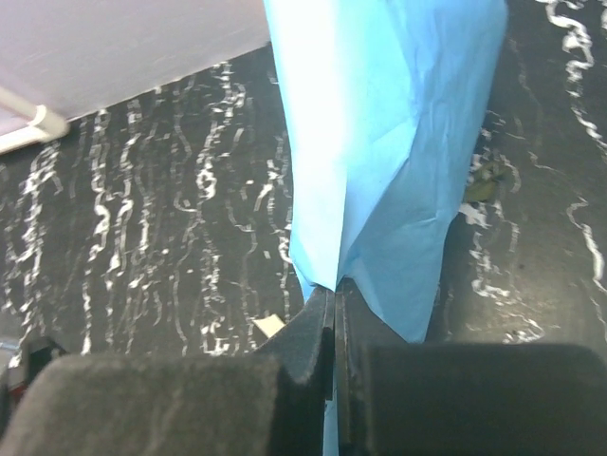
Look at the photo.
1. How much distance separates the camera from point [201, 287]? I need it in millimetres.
485 millimetres
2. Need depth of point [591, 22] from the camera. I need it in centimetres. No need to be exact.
38 centimetres
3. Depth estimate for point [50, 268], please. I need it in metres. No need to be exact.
0.60 metres
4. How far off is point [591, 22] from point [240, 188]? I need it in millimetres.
413 millimetres
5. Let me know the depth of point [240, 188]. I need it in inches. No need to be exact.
20 inches
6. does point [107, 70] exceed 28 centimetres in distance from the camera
Yes
